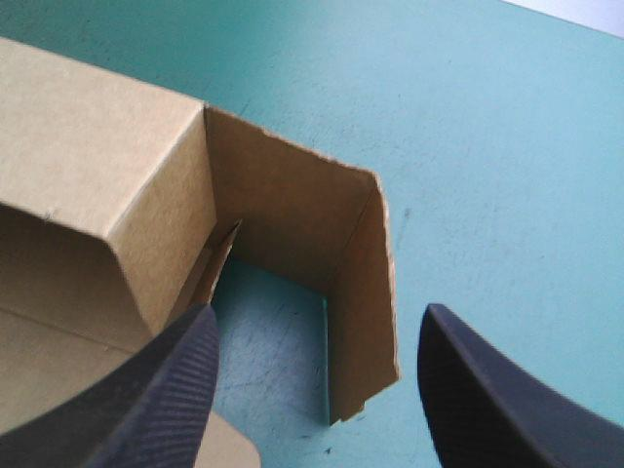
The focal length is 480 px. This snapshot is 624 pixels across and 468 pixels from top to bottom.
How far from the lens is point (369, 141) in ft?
1.622

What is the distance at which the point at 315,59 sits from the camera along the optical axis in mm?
537

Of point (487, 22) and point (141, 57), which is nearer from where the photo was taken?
point (141, 57)

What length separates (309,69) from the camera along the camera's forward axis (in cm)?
52.9

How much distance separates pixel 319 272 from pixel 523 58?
39.0cm

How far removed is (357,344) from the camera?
1.012 ft

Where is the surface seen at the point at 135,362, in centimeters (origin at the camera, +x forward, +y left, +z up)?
(9.0, 3.3, -2.8)

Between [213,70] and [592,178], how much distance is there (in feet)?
1.358

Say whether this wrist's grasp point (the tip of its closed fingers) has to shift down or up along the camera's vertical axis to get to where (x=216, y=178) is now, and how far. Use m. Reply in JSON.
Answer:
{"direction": "up", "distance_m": 0.054}

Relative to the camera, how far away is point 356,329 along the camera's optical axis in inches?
12.22

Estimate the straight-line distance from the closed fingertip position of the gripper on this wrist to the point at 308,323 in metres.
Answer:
0.282

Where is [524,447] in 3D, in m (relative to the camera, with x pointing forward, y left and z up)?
(0.066, -0.029, -0.032)

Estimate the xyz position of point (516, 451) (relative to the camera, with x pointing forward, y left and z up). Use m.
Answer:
(0.068, -0.029, -0.034)

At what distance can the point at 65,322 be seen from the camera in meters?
0.364

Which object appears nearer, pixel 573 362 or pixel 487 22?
pixel 573 362

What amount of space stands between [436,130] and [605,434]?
1.541ft

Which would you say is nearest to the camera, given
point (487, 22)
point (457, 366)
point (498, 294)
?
point (457, 366)

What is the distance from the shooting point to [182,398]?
94 mm

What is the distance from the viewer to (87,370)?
357 millimetres

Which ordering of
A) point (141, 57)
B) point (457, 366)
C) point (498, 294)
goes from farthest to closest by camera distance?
point (141, 57)
point (498, 294)
point (457, 366)

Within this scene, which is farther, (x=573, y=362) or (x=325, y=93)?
(x=325, y=93)

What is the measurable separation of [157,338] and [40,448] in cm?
3.7

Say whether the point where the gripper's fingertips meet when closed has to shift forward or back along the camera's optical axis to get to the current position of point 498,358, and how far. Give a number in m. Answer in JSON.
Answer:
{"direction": "back", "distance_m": 0.030}

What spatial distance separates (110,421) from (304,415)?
0.320 metres

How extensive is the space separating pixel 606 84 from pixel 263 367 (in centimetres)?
51.5

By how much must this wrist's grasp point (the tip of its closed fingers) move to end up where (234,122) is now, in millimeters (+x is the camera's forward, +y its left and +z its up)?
(149, 44, 82)

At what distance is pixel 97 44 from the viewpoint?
50.4 centimetres
